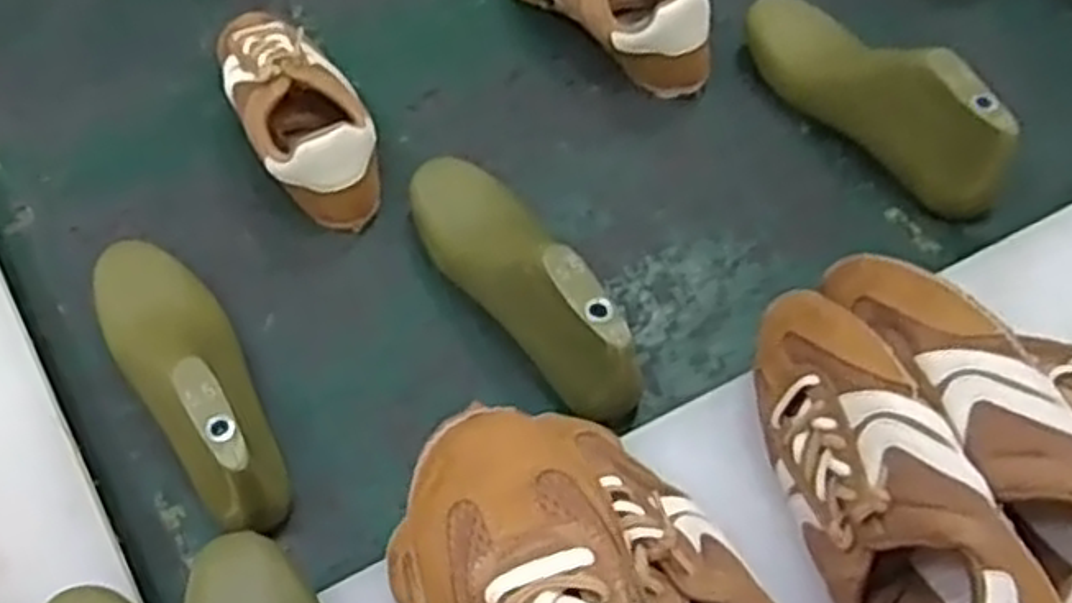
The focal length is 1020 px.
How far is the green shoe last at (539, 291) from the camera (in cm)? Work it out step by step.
Edge pixels: (419, 167), (639, 406)
Real size ≈ 20.6 cm
Size in the image = sqrt((639 - 419)^2 + (406 - 167)^2) = 325 px
Depth = focal length * real size / size in the image = 1020 * 20.6 / 325 = 64.7 cm
